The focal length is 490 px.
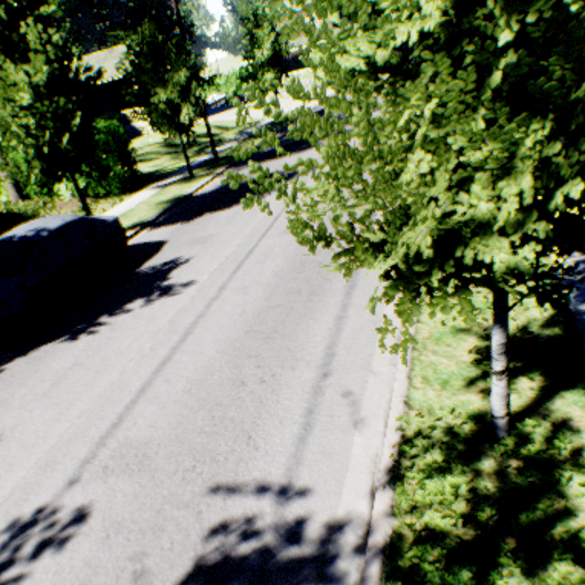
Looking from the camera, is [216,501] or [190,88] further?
[190,88]

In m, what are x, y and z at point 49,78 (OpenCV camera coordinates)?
(-6.35, -5.45, 13.35)

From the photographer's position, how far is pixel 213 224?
48.3ft

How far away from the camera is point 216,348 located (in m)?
7.83

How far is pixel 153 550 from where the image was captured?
14.5ft

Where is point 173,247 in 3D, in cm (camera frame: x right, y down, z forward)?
(-326, -116, 1351)

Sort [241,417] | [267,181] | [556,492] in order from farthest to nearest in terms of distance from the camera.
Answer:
1. [241,417]
2. [556,492]
3. [267,181]

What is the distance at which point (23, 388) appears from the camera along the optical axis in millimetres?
7954

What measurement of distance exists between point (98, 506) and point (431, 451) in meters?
3.63

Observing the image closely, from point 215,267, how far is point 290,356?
187 inches

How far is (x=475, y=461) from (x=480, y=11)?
11.8 feet

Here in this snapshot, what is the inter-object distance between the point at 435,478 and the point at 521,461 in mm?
810

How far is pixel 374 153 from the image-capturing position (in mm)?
3288

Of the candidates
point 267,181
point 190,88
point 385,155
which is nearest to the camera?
point 385,155

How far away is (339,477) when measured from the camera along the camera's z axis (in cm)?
485

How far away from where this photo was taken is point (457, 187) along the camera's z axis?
346 cm

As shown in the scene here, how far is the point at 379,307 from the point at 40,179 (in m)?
11.0

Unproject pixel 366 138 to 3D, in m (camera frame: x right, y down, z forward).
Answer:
(0.45, -0.93, 3.23)

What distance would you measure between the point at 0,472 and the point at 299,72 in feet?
250

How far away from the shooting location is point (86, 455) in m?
5.95

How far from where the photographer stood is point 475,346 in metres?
6.25

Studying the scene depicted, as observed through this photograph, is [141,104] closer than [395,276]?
No

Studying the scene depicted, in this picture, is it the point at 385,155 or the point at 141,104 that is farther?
the point at 141,104
